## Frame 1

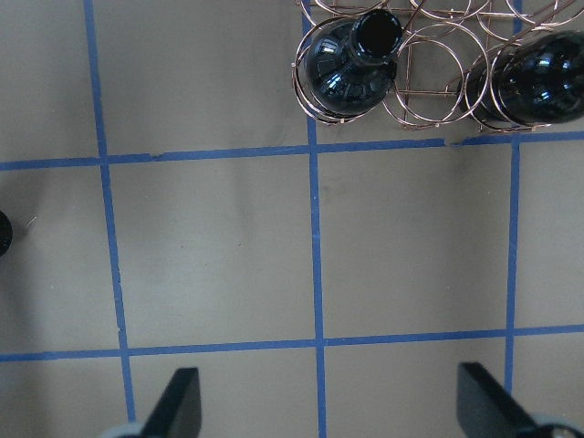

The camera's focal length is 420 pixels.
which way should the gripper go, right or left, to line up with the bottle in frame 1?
right
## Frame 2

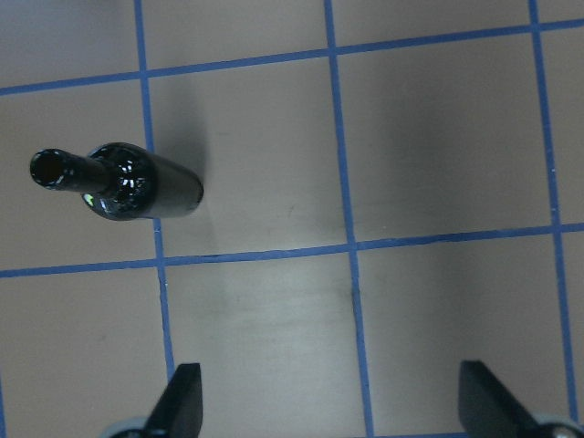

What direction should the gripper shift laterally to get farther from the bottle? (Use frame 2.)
right
